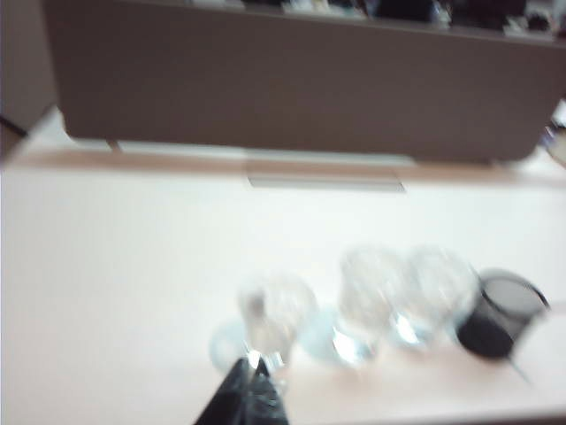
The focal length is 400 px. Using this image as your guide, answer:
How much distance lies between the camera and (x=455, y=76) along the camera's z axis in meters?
0.943

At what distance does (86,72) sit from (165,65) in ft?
0.543

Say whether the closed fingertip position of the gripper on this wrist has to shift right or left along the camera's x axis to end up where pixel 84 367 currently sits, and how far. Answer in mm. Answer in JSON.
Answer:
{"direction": "left", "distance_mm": 245}

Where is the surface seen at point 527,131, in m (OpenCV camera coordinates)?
(0.628, -0.217, 1.070)

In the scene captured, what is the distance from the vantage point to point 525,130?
1067 mm

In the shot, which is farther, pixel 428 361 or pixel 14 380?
pixel 428 361

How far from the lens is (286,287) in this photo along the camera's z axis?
1.642 ft

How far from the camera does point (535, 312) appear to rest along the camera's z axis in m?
0.532

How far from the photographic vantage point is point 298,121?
97.9 cm

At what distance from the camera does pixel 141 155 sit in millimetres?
959

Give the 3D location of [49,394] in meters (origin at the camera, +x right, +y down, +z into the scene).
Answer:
(-0.278, 0.209, 0.464)

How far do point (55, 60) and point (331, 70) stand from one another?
580 mm

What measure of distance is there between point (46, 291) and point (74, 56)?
506mm

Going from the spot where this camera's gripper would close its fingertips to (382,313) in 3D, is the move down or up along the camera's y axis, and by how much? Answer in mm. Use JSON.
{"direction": "down", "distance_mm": 81}

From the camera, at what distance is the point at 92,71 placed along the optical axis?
0.850 meters

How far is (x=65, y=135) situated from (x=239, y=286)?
0.670 meters

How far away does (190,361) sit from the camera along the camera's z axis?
520 mm

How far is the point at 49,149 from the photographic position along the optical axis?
3.049 ft

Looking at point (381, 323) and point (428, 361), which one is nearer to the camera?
point (381, 323)

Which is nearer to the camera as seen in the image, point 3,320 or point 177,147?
point 3,320

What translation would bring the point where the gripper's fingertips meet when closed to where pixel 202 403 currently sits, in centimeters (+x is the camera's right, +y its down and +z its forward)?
(-9.5, 18.6, 38.2)

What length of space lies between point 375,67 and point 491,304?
0.589 m

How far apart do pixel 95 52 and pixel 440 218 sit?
2.641 feet

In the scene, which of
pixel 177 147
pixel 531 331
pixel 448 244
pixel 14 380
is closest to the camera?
pixel 14 380

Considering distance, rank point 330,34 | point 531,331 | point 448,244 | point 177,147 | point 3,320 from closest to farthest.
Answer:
point 3,320 → point 531,331 → point 448,244 → point 330,34 → point 177,147

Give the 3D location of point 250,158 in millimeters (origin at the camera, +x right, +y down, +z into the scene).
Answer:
(-101, -140, 1011)

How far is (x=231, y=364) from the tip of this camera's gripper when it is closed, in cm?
46.2
